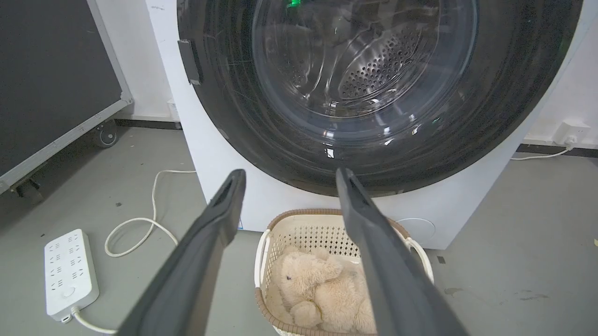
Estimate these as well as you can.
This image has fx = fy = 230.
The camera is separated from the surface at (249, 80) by 36.5 cm.
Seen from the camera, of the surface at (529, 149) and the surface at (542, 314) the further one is the surface at (529, 149).
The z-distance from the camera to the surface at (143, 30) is 88.2 cm.
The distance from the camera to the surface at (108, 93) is 94.5 cm.
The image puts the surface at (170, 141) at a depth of 105.8 cm.
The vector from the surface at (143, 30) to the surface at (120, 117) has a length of 48.5 cm.
